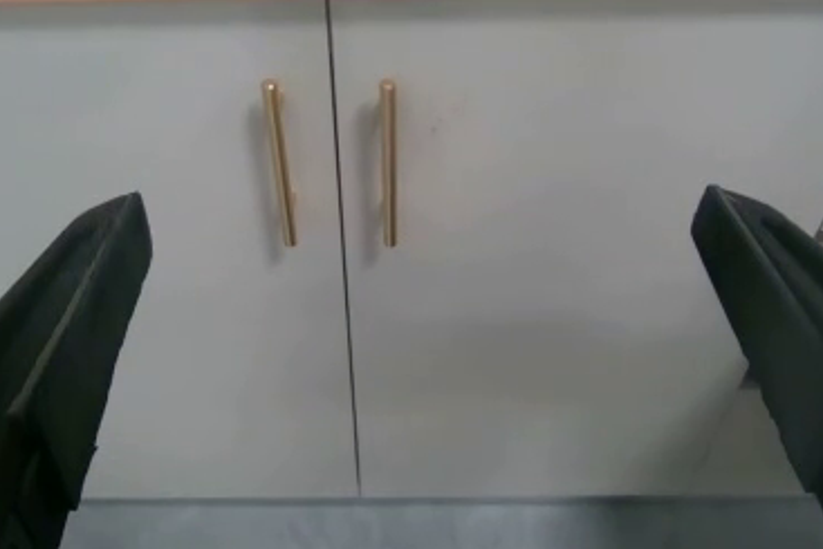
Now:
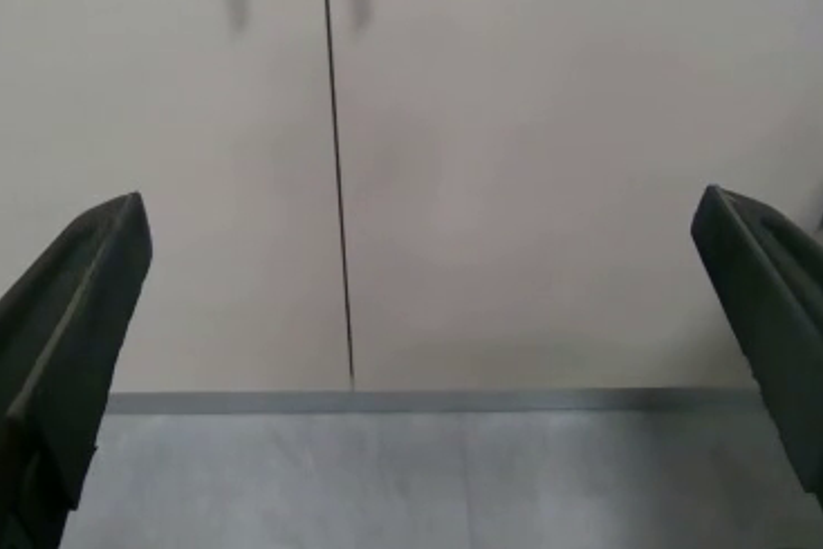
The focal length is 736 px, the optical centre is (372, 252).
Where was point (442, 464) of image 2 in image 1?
out of view
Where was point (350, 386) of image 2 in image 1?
[358, 492]
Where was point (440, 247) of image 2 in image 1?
[432, 400]
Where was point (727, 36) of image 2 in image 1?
[656, 269]
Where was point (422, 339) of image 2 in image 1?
[417, 460]
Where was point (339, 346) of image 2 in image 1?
[348, 465]
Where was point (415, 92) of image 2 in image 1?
[412, 303]
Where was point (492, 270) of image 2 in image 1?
[474, 415]
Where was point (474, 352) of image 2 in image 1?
[460, 470]
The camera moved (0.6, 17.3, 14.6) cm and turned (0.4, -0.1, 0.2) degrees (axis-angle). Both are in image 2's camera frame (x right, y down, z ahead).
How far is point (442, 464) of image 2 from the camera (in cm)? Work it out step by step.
Match in image 1: out of view, so can't triangulate
Estimated depth ~ 86.6 cm
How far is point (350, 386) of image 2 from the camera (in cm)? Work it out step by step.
Match in image 1: (358, 492)
Lens distortion: small
Without the rotation = (358, 492) rotated by (-0.4, 0.1, -0.2) degrees = (360, 498)
Shift in y = 498 - 386 = 112 px
Pixels from centre = 498 - 252 = 246 px
Depth = (focal length * move down - pixels from centre * move ahead) / shift = (736 * 17.3 - 246 * 14.6) / 112 = (12732.8 - 3591.6) / 112 = 9141.2 / 112 = 81.6 cm
